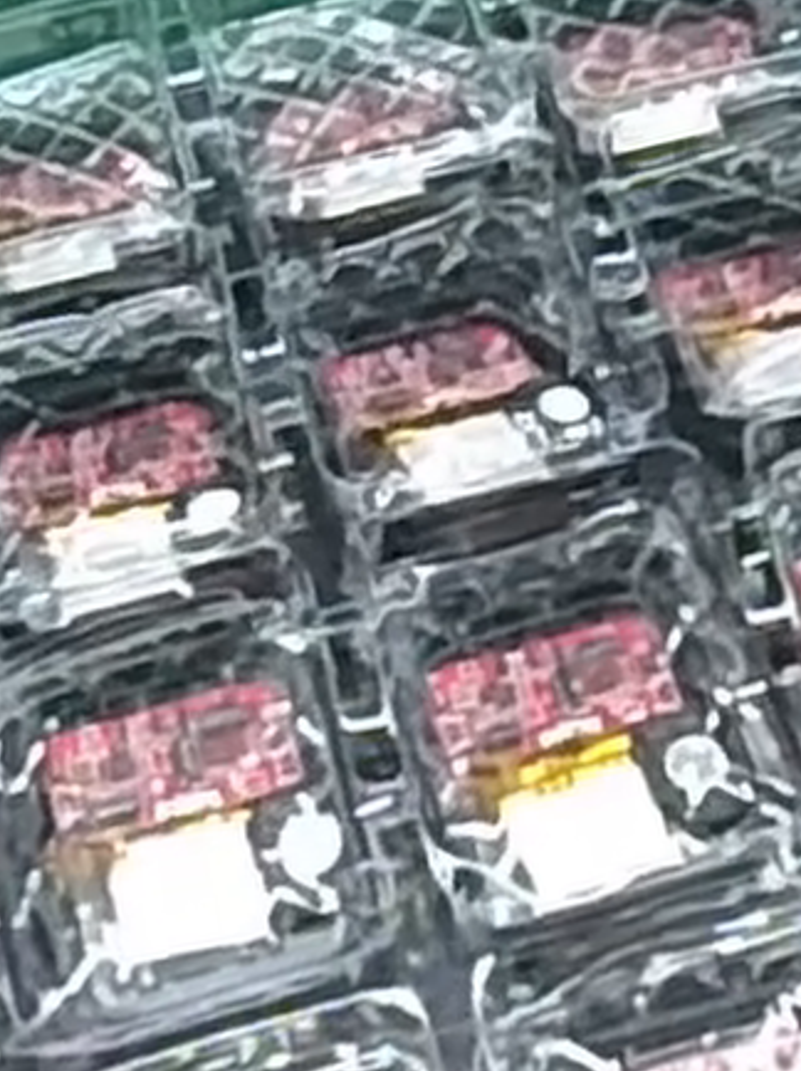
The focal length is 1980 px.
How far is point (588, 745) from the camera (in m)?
0.23
